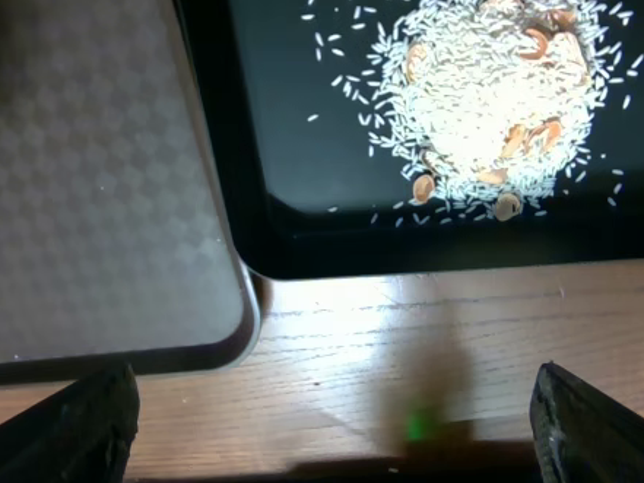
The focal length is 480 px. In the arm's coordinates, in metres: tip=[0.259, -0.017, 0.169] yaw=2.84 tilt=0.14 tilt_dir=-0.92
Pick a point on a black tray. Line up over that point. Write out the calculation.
Black tray: at (295, 167)
Going straight down, the gripper lands at: (367, 183)
Gap right in the picture ≈ -0.040 m
Gap up in the picture ≈ 0.008 m
Picture right, in the arm's axes = (cos(yaw), sin(yaw)) = (cos(2.84), sin(2.84)) = (-0.955, 0.297)
Picture up, in the arm's axes = (-sin(yaw), cos(yaw)) = (-0.297, -0.955)
Move = gap right × picture right + gap up × picture up = -0.040 × (-0.955, 0.297) + 0.008 × (-0.297, -0.955) = (0.036, -0.020) m
Goal = tip + move = (0.259, -0.017) + (0.036, -0.020) = (0.295, -0.037) m
Length of the move = √(0.036² + (-0.020)²) = 0.041 m
Lined up already (within 0.02 m)? 0.041 ≥ 0.02, so no
